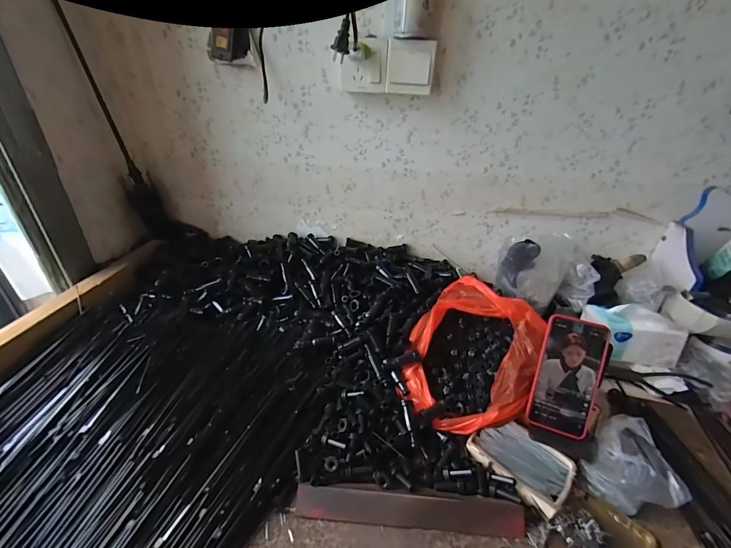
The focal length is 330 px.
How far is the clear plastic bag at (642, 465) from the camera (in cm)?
45.1
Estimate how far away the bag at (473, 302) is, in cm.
54.6
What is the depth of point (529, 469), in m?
0.452
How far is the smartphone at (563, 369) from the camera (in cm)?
46.9
